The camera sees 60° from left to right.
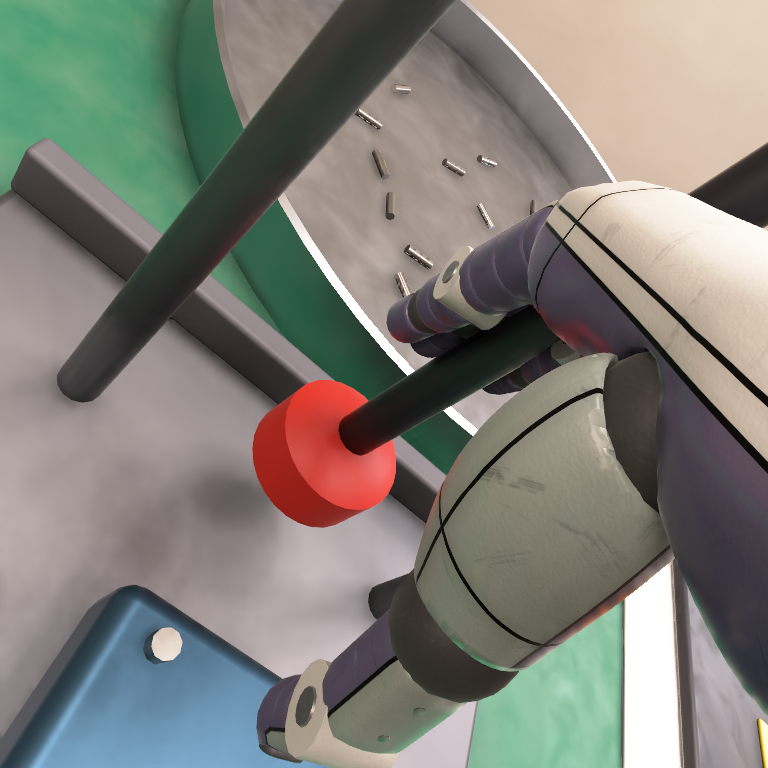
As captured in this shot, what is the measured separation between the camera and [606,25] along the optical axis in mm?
1941

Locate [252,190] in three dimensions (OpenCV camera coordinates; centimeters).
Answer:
(-3.5, -5.1, 17.6)

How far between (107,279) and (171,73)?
19.0cm

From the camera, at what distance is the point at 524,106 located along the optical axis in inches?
30.64

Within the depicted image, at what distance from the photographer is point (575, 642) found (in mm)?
434

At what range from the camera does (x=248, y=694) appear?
22.0 cm

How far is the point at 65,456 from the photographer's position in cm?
25.0

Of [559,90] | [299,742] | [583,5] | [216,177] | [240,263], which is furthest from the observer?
[559,90]

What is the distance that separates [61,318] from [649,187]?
9.44 inches

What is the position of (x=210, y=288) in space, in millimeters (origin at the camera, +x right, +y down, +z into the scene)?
(-78, -43, 298)

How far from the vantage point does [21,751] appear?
17.6 cm

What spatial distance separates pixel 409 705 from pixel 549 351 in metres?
0.108

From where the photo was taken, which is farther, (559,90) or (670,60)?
(559,90)

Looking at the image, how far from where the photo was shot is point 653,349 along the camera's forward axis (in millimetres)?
80

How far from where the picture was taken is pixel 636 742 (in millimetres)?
424

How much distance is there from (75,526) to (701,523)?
230 mm

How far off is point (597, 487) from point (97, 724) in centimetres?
17.4

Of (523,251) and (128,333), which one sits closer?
(523,251)

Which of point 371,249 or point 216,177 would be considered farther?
point 371,249

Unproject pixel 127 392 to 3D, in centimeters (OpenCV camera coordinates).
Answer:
(-10.8, 0.4, 27.8)

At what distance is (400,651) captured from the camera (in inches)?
4.02

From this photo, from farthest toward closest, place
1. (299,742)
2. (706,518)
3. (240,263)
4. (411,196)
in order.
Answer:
(411,196)
(240,263)
(299,742)
(706,518)

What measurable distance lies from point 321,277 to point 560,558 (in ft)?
0.930
